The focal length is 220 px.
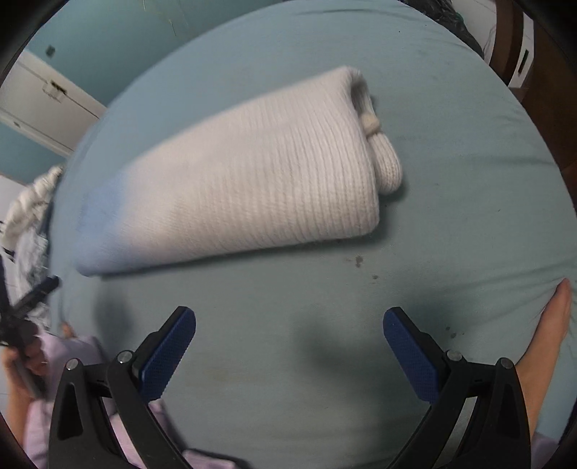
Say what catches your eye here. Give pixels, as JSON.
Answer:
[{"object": "knit", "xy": [231, 188]}, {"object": "bed", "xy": [451, 224]}]

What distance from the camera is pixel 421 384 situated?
61 millimetres
